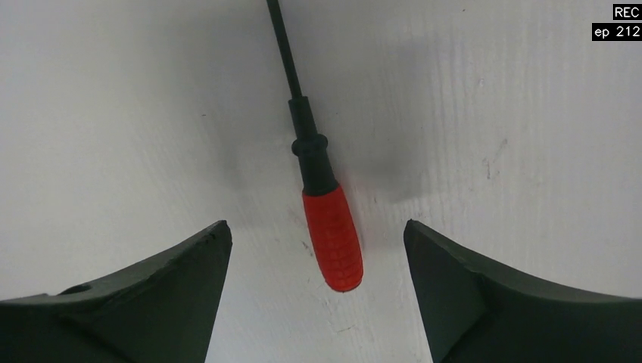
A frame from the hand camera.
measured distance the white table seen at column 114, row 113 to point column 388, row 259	6.1 inches
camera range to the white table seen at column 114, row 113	6.0 inches
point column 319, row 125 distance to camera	5.8 inches
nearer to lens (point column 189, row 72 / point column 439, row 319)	point column 439, row 319
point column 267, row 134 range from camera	6.0 inches
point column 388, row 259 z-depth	7.1 inches
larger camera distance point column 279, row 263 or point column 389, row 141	point column 279, row 263
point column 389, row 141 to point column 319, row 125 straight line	1.3 inches
